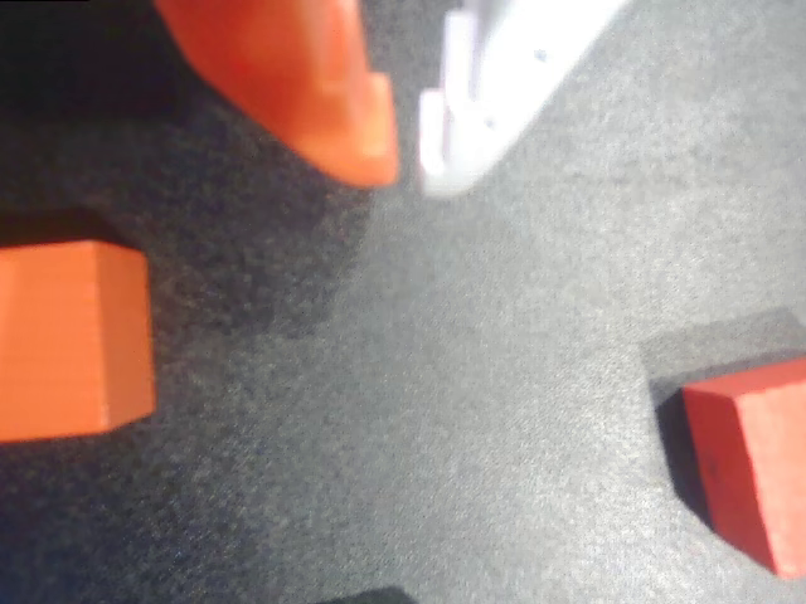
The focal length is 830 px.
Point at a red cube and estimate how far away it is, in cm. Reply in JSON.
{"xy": [757, 466], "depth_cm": 12.6}
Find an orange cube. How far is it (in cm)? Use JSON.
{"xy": [68, 340], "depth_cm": 12.6}
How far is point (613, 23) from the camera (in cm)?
15.9
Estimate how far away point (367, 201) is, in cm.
15.6
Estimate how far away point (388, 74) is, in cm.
15.7
